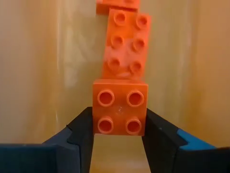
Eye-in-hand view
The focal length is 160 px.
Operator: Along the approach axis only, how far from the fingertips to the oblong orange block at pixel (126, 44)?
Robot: 10 millimeters
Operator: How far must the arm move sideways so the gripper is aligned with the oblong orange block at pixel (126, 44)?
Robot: Right 4 millimeters
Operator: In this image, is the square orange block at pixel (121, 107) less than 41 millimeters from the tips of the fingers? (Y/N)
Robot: Y
